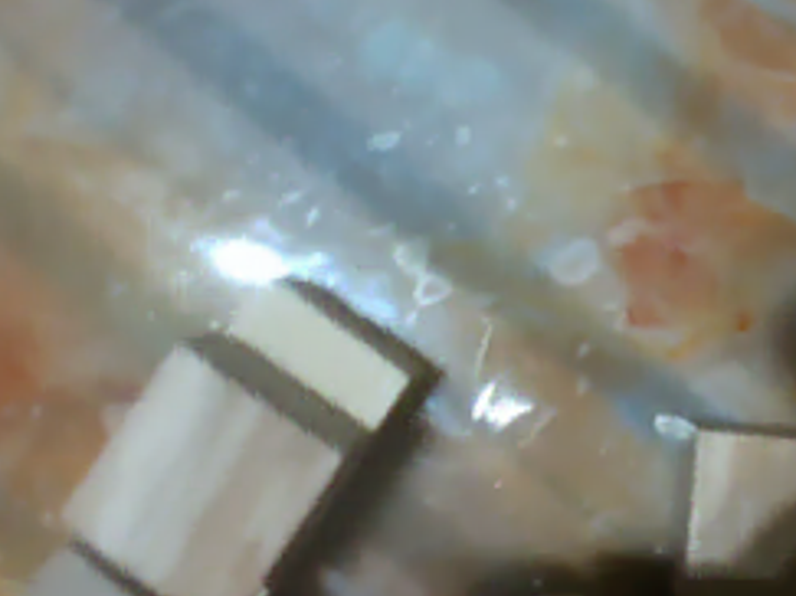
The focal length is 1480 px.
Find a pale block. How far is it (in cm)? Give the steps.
Position in the image: (191, 505)
Opposite edges: (142, 580), (263, 402)
Apparent size = sqrt((263 - 142)^2 + (580 - 402)^2) = 215 px
Actual size ≈ 3.0 cm
Distance = focal length * actual size / apparent size = 1480 * 3.0 / 215 = 20.7 cm
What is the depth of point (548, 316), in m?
0.264
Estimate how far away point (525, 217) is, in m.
0.264
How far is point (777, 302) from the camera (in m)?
0.262
